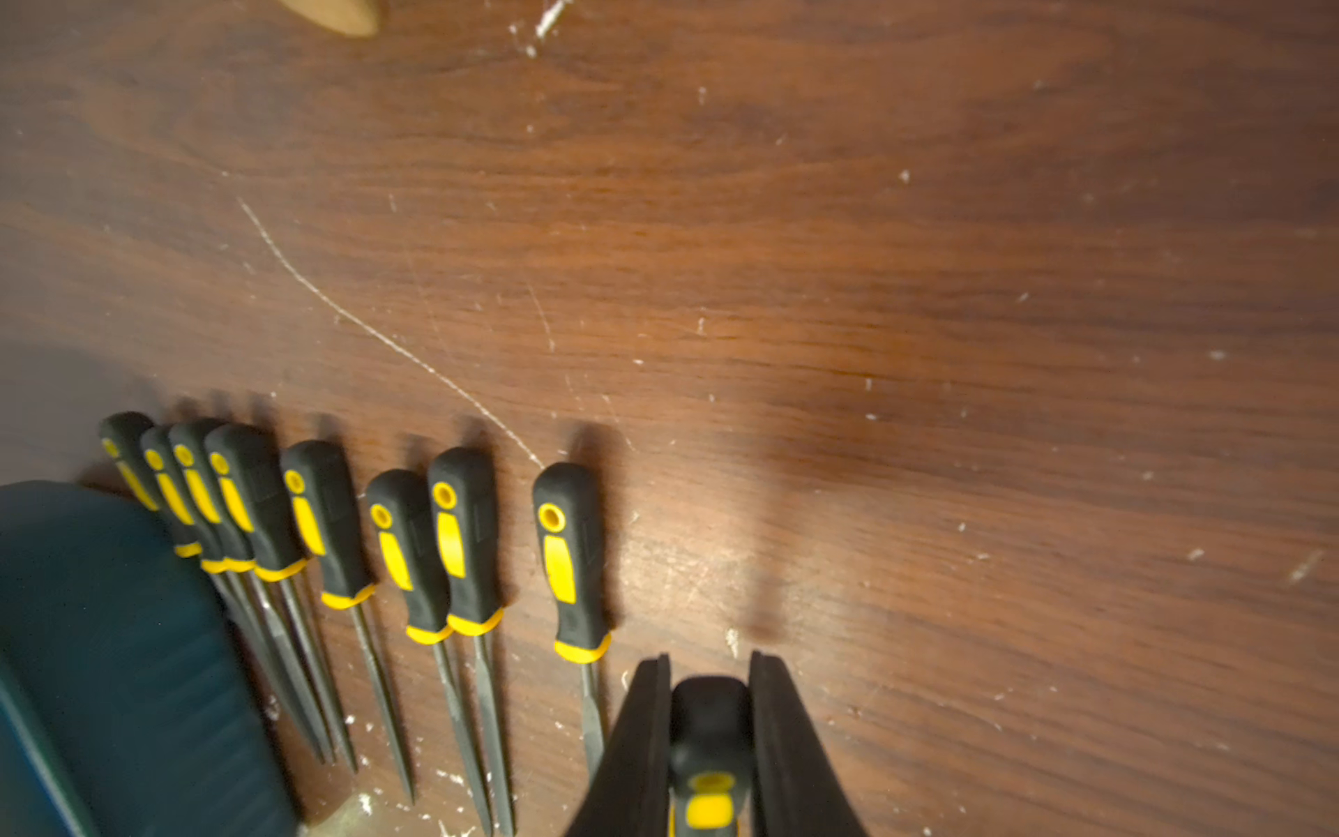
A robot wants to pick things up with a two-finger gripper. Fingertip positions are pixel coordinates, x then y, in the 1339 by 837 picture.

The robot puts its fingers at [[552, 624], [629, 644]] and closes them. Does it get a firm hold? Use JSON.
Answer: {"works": true}

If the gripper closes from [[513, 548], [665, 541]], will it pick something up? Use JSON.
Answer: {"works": true}

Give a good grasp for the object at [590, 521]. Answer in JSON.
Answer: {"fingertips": [[532, 548], [636, 568]]}

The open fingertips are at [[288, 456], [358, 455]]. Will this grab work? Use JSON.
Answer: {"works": true}

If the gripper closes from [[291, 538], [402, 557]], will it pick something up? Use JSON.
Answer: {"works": false, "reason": "blocked"}

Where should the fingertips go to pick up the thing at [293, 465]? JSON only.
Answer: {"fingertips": [[294, 512], [386, 531]]}

